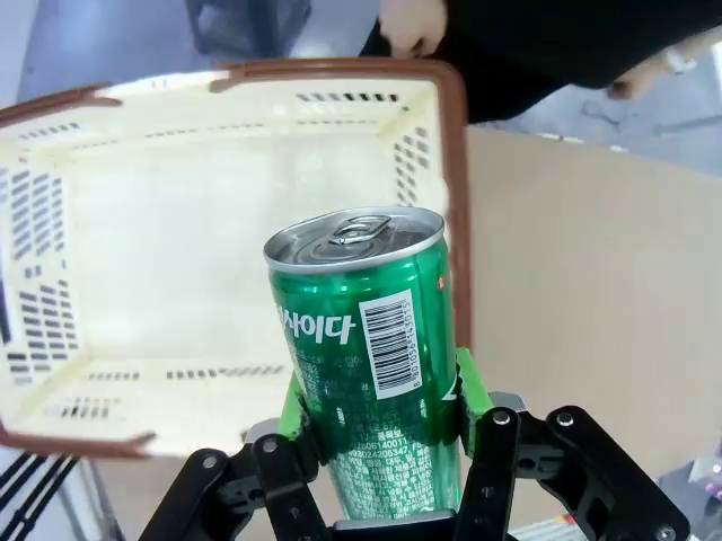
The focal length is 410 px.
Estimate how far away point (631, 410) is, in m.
0.552
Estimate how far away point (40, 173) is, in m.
0.304
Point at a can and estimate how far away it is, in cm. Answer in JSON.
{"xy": [366, 361], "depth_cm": 10.5}
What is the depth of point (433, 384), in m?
0.114
